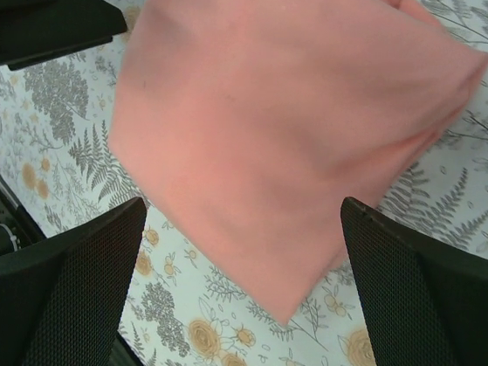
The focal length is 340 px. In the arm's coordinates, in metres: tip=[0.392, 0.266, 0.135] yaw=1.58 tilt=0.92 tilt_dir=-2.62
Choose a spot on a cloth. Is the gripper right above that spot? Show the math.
Cloth: at (283, 88)
Where the gripper would land: (319, 177)
Gap right in the image ~ -0.023 m
Gap up in the image ~ 0.058 m
Image right, in the arm's axes = (cos(yaw), sin(yaw)) = (cos(1.58), sin(1.58)) = (-0.009, 1.000)
Image up, in the arm's axes = (-sin(yaw), cos(yaw)) = (-1.000, -0.009)
Move = gap right * image right + gap up * image up = -0.023 * (-0.009, 1.000) + 0.058 * (-1.000, -0.009) = (-0.058, -0.024) m
New position = tip + move = (0.392, 0.266) + (-0.058, -0.024) = (0.334, 0.242) m
Distance to move = sqrt((-0.058)**2 + (-0.024)**2) = 0.063 m
Lined up (within 0.02 m)? 0.063 >= 0.02, so no
